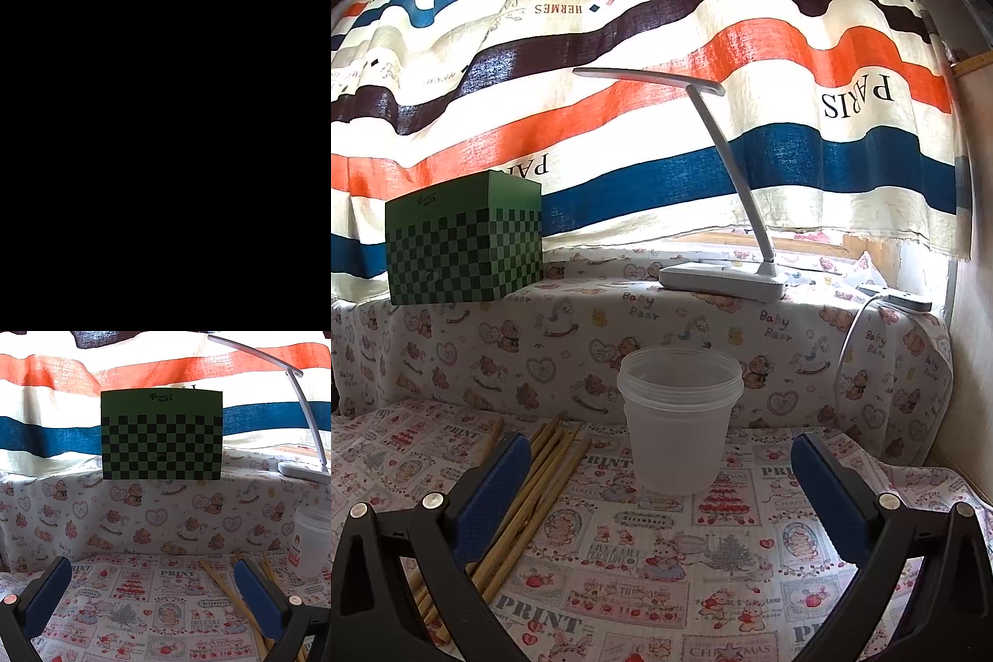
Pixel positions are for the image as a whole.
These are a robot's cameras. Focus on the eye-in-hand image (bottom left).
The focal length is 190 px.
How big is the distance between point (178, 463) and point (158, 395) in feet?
0.323

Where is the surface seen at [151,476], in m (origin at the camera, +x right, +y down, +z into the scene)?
(-0.019, -0.028, 0.270)

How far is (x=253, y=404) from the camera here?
36.3 centimetres

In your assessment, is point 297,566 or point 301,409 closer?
point 297,566

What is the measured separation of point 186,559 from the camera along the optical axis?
12.48 inches

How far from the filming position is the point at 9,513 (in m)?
0.293

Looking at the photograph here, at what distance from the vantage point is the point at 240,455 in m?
0.396

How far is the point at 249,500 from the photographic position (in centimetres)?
30.7

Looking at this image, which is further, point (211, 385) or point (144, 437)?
point (211, 385)

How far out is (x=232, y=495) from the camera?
30.2cm

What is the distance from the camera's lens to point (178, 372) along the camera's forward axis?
0.356 meters

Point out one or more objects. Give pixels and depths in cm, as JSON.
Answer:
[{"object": "cup", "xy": [314, 542], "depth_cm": 22.5}, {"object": "chopsticks", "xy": [228, 591], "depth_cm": 23.8}, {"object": "striped curtain", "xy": [27, 375], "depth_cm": 23.6}, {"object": "green checkered box", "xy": [162, 434], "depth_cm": 25.1}]

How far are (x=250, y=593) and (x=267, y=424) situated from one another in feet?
1.352

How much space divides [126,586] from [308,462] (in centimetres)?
51.6

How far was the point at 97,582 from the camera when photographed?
0.249 metres

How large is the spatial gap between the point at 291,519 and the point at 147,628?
32.0 centimetres

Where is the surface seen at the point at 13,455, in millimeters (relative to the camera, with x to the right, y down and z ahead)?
(-266, -76, 256)

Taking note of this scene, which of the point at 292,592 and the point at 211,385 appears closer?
the point at 292,592
